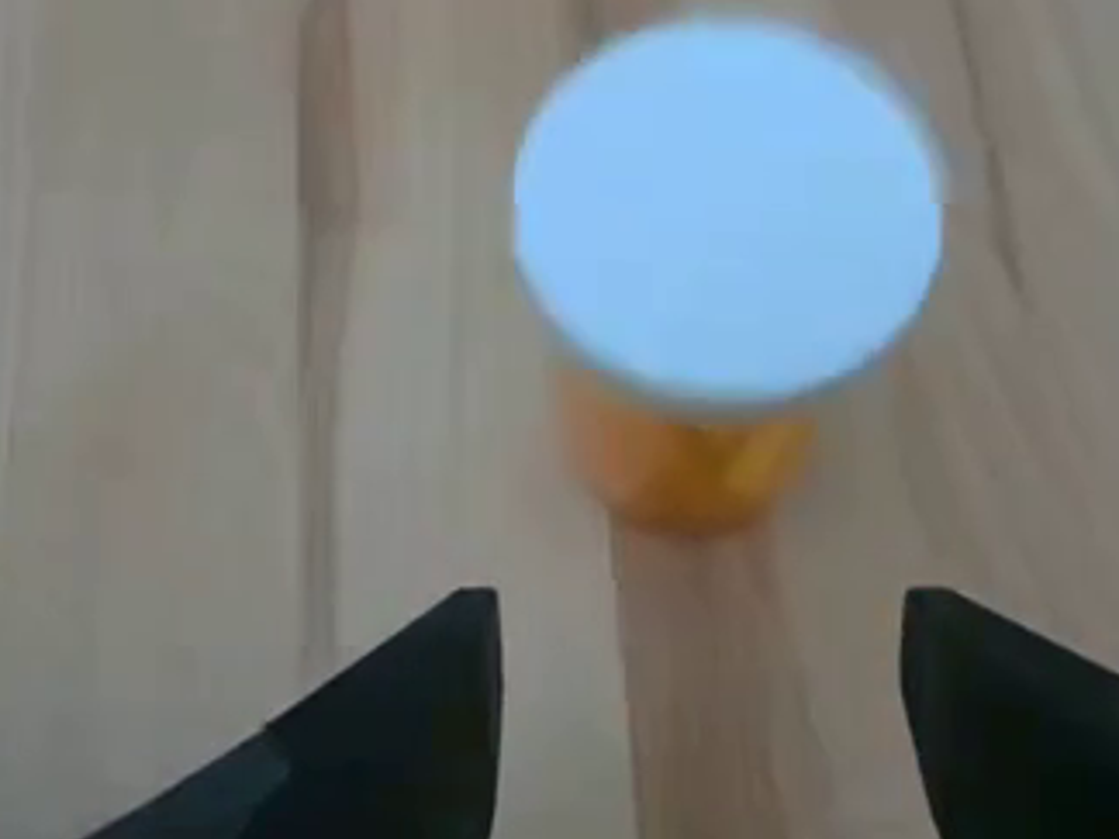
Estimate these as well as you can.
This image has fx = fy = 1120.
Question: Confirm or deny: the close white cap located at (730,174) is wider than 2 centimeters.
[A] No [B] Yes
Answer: [B]

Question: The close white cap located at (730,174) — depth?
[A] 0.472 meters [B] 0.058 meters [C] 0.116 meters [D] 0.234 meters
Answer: [C]

